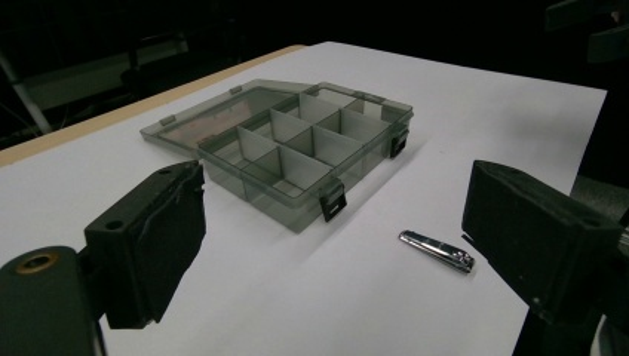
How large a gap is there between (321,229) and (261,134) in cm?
15.3

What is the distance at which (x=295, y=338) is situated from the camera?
7.90 inches

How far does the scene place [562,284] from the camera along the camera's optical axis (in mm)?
69

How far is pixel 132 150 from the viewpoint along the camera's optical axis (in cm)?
37.9

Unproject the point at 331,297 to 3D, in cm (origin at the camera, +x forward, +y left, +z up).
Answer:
(22.3, -1.2, -8.3)

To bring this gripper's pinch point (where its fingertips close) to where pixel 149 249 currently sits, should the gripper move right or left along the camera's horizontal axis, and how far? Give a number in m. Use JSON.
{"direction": "left", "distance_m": 0.047}

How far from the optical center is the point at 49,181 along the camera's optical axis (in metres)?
0.334

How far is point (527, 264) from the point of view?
78mm

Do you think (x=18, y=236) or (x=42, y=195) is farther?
(x=42, y=195)

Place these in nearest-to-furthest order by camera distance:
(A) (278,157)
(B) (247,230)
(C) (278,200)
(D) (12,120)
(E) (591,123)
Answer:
(C) (278,200)
(B) (247,230)
(A) (278,157)
(E) (591,123)
(D) (12,120)

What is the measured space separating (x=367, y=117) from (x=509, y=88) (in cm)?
29.2

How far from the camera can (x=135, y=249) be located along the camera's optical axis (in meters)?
0.067

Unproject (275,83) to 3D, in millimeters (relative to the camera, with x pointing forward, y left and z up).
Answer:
(485, 60, 142)

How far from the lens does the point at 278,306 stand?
219 millimetres

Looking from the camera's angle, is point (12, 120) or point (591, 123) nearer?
point (591, 123)

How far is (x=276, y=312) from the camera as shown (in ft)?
0.704

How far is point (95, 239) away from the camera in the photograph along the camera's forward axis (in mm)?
65

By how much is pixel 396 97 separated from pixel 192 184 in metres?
0.433

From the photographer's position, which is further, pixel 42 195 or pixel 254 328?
pixel 42 195

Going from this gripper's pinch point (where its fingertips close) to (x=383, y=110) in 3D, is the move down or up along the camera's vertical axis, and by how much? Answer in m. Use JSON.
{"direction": "up", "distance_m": 0.082}

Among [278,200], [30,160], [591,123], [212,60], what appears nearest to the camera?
[278,200]

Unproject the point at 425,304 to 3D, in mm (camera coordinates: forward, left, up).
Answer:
(216, -74, -85)

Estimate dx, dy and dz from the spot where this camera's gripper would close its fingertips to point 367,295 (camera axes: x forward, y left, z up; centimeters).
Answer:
(11.1, -2.6, -8.0)

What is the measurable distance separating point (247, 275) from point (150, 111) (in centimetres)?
33.0

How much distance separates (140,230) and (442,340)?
19.5 centimetres

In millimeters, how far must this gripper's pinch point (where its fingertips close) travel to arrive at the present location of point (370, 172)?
227

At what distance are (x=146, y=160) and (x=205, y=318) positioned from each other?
0.221 m
